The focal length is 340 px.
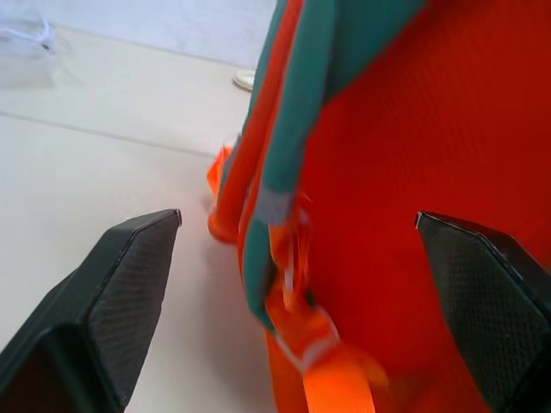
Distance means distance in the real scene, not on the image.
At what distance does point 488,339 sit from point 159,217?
0.082m

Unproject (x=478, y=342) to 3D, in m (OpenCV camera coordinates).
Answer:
(0.045, 0.029, 0.072)

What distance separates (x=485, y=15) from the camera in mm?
84

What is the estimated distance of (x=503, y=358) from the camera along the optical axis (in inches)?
2.54

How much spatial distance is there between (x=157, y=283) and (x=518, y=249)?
0.081m

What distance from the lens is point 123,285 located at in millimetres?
66

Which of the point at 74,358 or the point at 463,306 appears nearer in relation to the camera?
the point at 74,358

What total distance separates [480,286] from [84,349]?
0.254 ft

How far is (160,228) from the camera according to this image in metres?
0.088

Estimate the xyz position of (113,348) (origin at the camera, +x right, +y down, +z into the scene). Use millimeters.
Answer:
(-29, 26, 62)

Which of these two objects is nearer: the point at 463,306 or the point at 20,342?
the point at 20,342

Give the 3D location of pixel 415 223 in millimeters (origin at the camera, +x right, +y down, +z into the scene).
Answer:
(45, 5, 106)

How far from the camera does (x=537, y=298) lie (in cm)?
5.8

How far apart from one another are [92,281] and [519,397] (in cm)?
8.1

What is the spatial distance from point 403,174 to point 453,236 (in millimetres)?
33

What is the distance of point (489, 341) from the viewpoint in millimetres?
69

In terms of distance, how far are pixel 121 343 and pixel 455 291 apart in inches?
2.96

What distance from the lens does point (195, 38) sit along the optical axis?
24.70 inches

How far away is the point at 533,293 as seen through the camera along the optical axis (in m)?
0.059

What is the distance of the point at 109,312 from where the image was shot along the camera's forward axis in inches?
2.40

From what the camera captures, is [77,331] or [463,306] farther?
[463,306]
